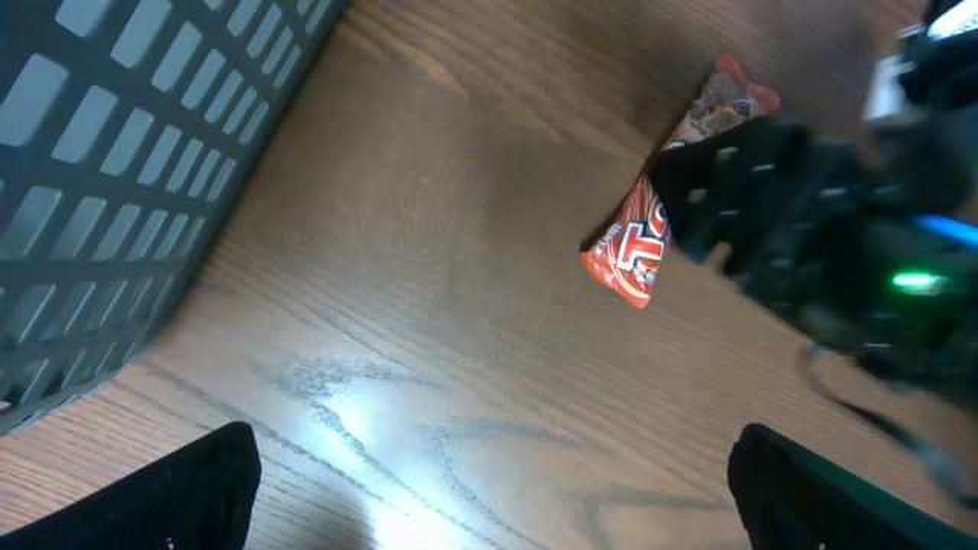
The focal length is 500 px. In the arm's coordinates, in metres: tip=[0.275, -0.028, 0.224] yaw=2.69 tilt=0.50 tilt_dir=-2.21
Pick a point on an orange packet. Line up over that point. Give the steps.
Orange packet: at (622, 257)
Spot straight below the gripper: (454, 338)
Gap right in the picture ≈ 0.107 m
Gap up in the picture ≈ 0.054 m
Picture right, in the arm's axes = (cos(yaw), sin(yaw)) = (cos(2.69), sin(2.69)) = (-0.900, 0.436)
Picture up, in the arm's axes = (-sin(yaw), cos(yaw)) = (-0.436, -0.900)
Move = gap right × picture right + gap up × picture up = 0.107 × (-0.900, 0.436) + 0.054 × (-0.436, -0.900) = (-0.120, -0.002) m
Target = tip + move = (0.275, -0.028) + (-0.120, -0.002) = (0.155, -0.030) m
Distance to move = √((-0.120)² + (-0.002)²) = 0.120 m
Lined up to begin with (within 0.02 m)? 0.120 ≥ 0.02, so no
